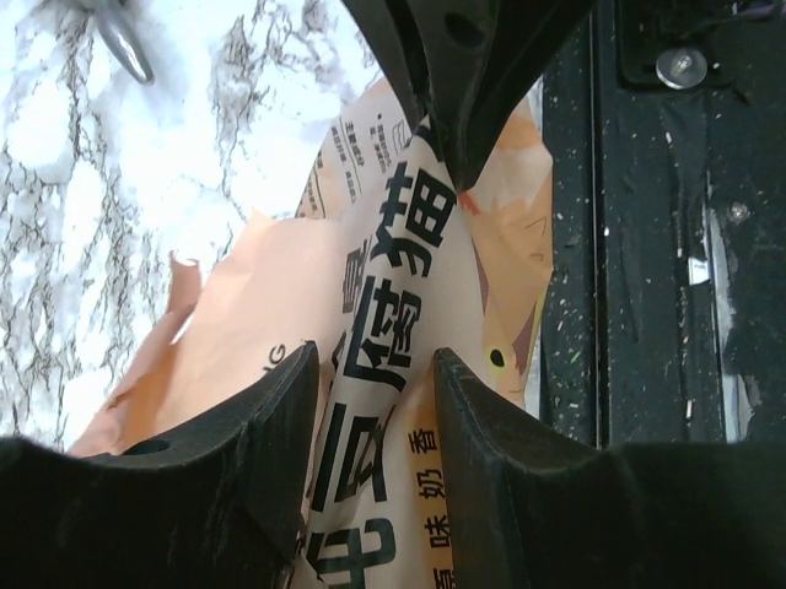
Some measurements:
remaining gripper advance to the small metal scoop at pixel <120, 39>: 21.1 centimetres
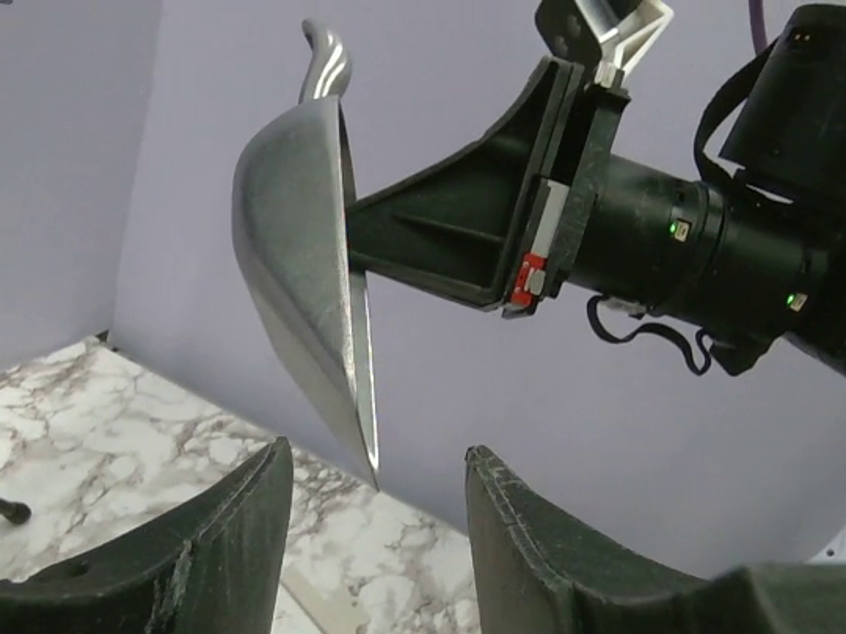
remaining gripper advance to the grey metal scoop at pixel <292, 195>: 8.2 centimetres
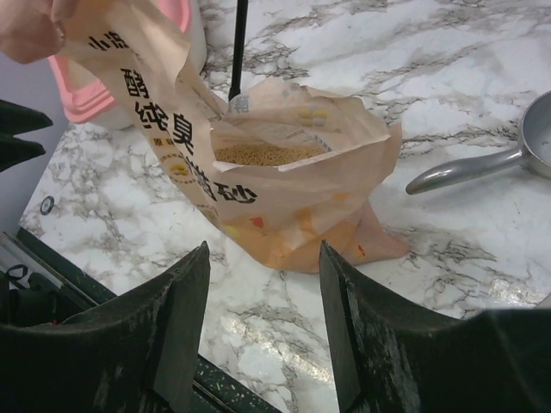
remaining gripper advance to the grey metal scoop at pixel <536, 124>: 15.2 centimetres
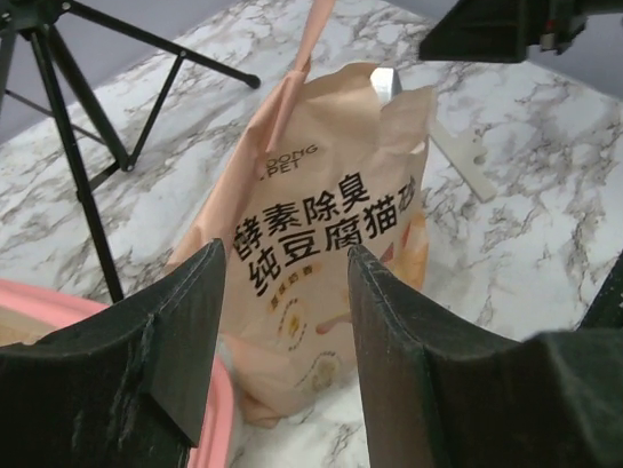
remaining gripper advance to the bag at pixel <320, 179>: 10.8 centimetres
